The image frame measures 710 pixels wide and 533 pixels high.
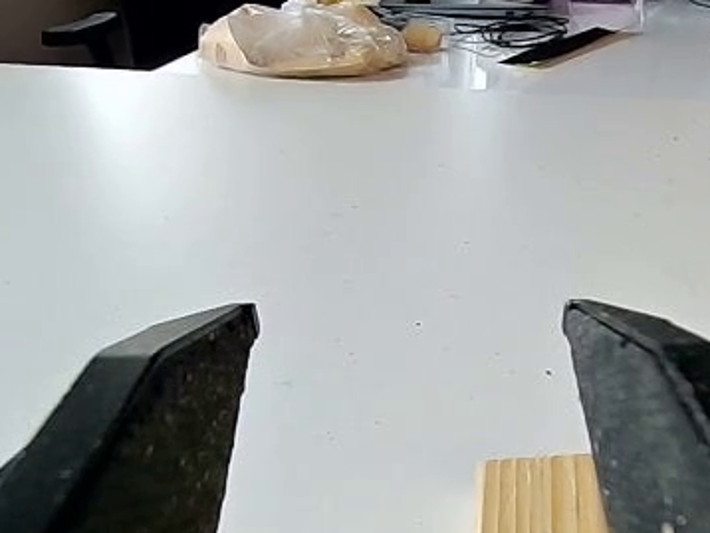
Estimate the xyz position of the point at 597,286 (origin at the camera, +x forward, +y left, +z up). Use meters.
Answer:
(0.307, -0.127, -0.010)

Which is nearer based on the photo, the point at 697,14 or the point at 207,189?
the point at 207,189

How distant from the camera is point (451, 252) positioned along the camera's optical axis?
34.0 cm

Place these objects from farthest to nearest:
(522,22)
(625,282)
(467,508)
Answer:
(522,22) > (625,282) > (467,508)

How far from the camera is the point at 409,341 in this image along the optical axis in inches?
10.73

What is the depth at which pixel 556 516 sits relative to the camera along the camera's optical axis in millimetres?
163

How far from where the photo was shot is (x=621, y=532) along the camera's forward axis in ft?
0.249

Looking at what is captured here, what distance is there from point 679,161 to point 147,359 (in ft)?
1.517

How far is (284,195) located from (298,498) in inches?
9.72

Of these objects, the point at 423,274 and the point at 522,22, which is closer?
the point at 423,274

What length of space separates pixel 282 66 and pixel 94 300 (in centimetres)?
38.2

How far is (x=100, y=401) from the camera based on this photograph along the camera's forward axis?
6.5 cm

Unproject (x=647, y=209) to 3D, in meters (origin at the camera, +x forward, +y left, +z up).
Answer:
(0.378, -0.189, 0.037)

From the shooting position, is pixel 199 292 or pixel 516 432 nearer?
pixel 516 432

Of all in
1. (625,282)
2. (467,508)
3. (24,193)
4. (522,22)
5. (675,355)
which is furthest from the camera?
(522,22)

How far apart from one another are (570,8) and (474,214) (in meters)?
0.666

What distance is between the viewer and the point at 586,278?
1.027 ft

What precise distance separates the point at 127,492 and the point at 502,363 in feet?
0.705

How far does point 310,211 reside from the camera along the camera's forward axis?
0.390 metres

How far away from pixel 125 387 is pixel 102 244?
317 mm

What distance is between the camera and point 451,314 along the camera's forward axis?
290mm

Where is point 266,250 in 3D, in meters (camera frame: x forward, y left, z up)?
(0.349, 0.050, 0.009)

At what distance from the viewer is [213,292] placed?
31.3 cm
